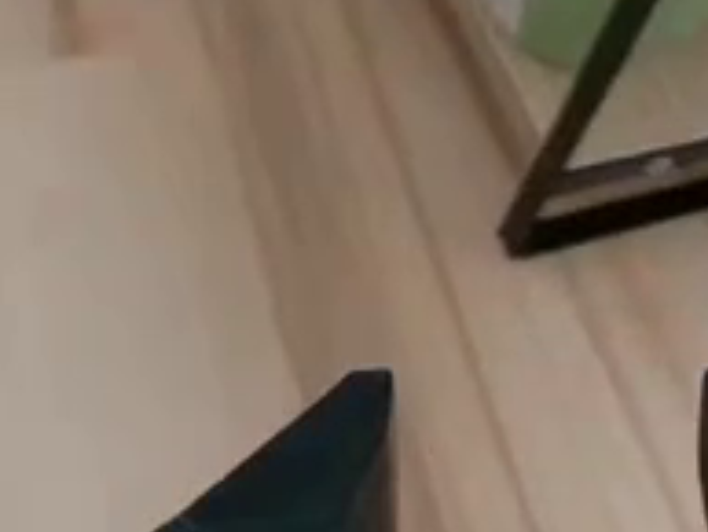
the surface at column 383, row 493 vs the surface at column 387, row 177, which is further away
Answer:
the surface at column 387, row 177
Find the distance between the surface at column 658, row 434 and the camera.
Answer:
roughly 33.3 cm
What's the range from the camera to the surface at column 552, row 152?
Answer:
roughly 31.4 cm
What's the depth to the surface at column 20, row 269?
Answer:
roughly 33.1 cm
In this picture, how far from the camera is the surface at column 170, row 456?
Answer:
roughly 31.1 cm
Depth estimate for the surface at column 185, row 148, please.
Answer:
roughly 35.7 cm
